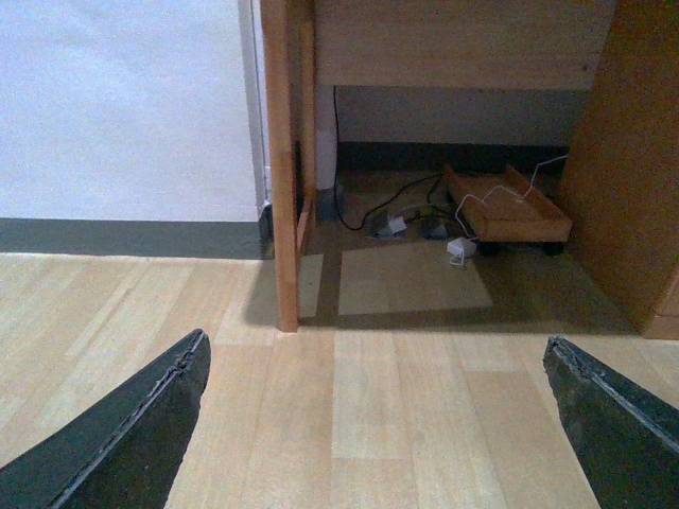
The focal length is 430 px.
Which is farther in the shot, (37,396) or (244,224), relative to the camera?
(244,224)

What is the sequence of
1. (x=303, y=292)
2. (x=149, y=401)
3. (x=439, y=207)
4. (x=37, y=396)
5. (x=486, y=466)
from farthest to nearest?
(x=439, y=207) > (x=303, y=292) > (x=37, y=396) > (x=486, y=466) > (x=149, y=401)

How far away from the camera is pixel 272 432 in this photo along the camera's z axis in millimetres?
665

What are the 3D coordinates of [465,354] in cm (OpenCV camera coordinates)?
(24.5, 18.3, 82.2)

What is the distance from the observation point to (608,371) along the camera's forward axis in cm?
8.5

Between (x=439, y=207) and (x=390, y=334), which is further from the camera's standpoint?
(x=439, y=207)

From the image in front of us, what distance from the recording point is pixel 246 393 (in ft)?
2.394

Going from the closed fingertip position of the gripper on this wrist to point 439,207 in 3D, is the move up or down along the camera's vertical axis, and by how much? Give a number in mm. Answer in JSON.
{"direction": "up", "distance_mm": 196}

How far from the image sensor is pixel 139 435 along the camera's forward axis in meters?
0.071

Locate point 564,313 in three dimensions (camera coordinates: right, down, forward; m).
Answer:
(0.504, 0.118, 0.940)

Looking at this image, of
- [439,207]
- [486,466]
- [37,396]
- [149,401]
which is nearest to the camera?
[149,401]

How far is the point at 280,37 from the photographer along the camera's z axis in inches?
23.95

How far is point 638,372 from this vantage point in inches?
31.01

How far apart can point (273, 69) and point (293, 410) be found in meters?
0.538

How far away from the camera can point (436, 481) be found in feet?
1.946

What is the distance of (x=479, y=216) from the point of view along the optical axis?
1.143 m

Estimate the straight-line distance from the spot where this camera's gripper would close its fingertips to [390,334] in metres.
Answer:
0.785

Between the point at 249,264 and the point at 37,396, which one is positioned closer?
the point at 37,396

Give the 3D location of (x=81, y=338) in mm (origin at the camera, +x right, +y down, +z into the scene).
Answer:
(-522, 158, 849)

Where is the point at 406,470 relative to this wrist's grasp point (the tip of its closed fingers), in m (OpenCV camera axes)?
(0.089, 0.282, 0.507)

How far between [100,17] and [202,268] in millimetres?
573

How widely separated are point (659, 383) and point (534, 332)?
0.224m

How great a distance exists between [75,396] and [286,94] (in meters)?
0.619

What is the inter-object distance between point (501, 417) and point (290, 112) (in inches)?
23.65

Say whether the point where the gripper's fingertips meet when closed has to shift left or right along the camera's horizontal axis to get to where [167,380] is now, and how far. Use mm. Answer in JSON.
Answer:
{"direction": "left", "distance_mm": 41}

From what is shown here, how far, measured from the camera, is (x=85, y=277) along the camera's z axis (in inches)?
40.76

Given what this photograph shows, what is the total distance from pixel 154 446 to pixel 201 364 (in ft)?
0.067
